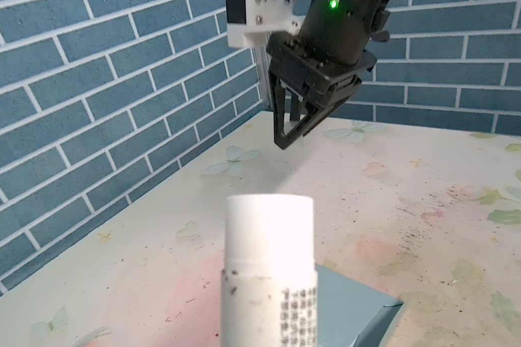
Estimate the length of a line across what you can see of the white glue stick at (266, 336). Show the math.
Physical size ≈ 2.2 cm
Edges: (221, 336), (316, 337)
Size in the image = sqrt((316 - 221)^2 + (337 - 336)^2) = 95 px
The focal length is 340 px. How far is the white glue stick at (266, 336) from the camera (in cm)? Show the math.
Depth = focal length * physical size / size in the image = 340 * 2.2 / 95 = 7.9 cm
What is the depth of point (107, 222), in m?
0.552
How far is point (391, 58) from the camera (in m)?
0.645
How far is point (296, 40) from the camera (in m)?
0.298
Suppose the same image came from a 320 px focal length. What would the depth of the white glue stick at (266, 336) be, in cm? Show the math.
Depth = focal length * physical size / size in the image = 320 * 2.2 / 95 = 7.4 cm
